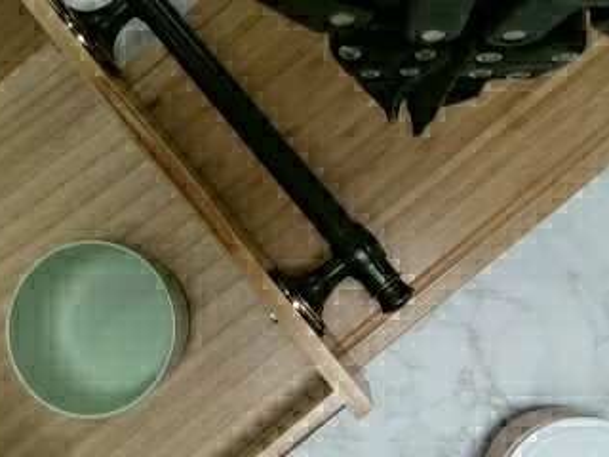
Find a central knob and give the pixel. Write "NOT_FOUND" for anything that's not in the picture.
NOT_FOUND
